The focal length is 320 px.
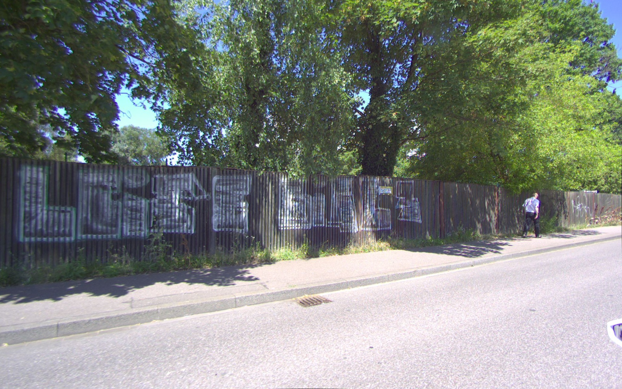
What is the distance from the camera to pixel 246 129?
23.2 ft

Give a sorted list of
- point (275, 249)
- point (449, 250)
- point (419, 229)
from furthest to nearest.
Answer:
point (419, 229), point (449, 250), point (275, 249)

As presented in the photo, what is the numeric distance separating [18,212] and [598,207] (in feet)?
90.8

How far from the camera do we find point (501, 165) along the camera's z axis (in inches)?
574

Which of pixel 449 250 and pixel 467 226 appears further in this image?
pixel 467 226

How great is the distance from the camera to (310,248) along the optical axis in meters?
8.23

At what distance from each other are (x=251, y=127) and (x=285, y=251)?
9.99ft

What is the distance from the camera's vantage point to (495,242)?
10434 mm

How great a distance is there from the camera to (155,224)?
560cm

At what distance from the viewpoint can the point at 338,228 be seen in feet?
28.4

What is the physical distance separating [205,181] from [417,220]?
697 centimetres

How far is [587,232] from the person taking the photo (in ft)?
46.9

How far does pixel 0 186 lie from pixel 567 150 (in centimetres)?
1623

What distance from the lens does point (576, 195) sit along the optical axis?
1916 cm

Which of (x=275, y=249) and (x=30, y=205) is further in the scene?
(x=275, y=249)

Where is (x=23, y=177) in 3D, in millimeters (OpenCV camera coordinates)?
(-4975, -316, 5477)

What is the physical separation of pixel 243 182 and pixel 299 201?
5.02 ft

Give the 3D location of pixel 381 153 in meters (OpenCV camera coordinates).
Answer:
(2.34, -1.45, 11.03)

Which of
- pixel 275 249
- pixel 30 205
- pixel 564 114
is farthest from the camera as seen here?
pixel 564 114

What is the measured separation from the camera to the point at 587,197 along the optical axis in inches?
796

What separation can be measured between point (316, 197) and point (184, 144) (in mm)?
3528

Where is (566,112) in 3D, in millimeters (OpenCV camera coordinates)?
(11650, -3698, 14671)

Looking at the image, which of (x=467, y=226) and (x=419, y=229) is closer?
(x=419, y=229)
